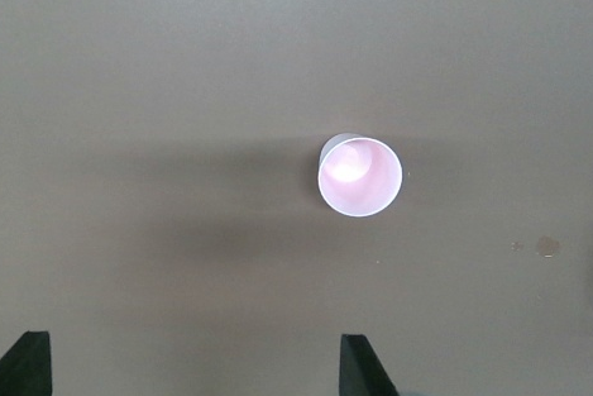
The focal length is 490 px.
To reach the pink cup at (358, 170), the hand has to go right.
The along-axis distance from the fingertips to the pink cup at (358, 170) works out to 37 centimeters.
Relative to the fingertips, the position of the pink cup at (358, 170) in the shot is higher.
